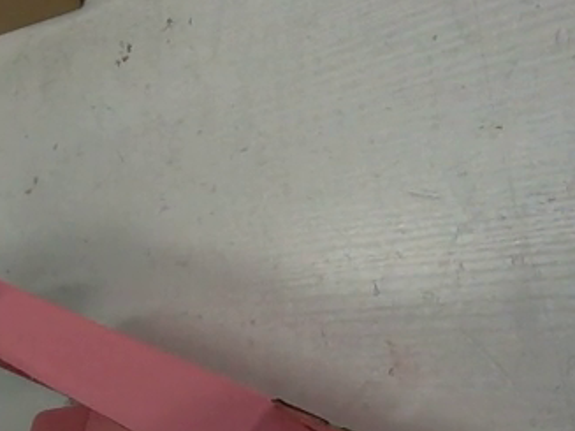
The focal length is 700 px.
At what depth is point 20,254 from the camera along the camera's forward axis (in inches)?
12.14

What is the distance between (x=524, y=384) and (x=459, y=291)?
0.101 feet

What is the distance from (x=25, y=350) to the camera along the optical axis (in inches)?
7.41

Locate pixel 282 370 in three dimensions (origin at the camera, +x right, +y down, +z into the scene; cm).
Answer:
(-0.2, 5.3, 23.8)

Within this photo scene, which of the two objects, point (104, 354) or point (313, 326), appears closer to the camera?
point (104, 354)

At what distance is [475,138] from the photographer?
217 millimetres

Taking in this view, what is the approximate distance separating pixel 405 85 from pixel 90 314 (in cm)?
15.5

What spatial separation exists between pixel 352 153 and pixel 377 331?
58mm

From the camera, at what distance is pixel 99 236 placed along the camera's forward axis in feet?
0.937

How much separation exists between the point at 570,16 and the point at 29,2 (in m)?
0.221

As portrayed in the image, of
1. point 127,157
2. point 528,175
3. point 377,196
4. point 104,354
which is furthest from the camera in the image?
point 127,157

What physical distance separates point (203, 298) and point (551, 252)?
0.118 meters

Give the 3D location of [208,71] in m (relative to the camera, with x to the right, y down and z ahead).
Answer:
(-0.031, -0.056, 0.268)

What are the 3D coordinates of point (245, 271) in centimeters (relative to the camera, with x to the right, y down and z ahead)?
(-1.6, 2.0, 25.0)

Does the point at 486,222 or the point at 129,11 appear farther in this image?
the point at 129,11

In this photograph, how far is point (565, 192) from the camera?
0.670ft

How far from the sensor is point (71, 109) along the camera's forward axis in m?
0.303

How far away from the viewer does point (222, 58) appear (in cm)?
26.6

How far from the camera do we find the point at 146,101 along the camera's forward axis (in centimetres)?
28.2

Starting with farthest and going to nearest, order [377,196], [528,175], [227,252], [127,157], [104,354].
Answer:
[127,157] > [227,252] > [377,196] > [528,175] > [104,354]

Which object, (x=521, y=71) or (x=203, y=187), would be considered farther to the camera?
(x=203, y=187)

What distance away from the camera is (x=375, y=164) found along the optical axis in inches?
9.11

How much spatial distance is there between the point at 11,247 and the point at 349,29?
0.183 meters
